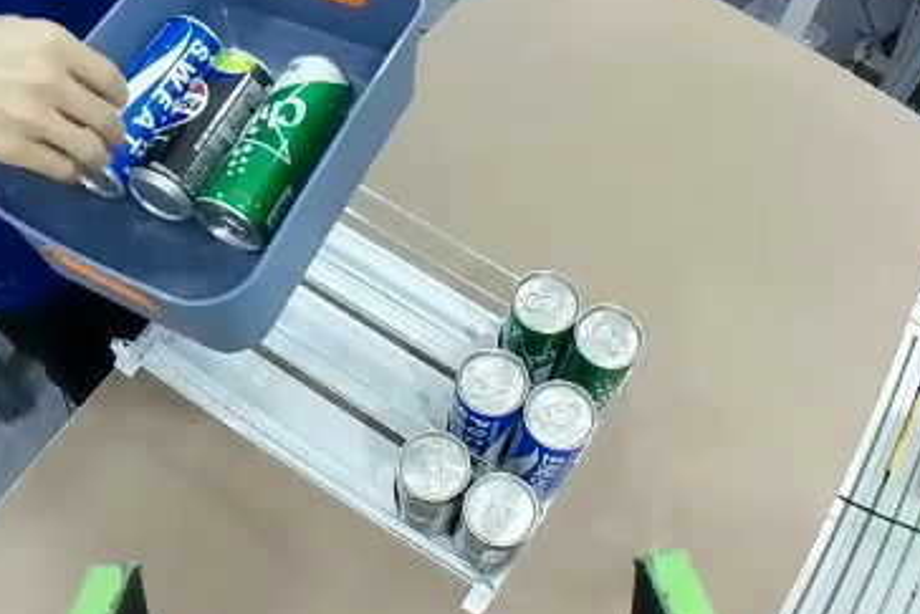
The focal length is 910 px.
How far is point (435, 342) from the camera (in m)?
0.792
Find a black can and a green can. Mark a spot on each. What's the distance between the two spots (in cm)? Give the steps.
Black can: pixel (213, 114), depth ≈ 56.5 cm
Green can: pixel (279, 147), depth ≈ 54.8 cm
Difference across the image ≈ 5.1 cm
Depth difference = 56.5 - 54.8 = 1.7 cm
Distance = √(difference across the image² + depth difference²) = √(5.1² + 1.7²) = 5.4 cm
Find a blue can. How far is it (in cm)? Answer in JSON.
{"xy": [173, 64], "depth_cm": 58.0}
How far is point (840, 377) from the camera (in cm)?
78.8
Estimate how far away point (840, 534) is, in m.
0.845
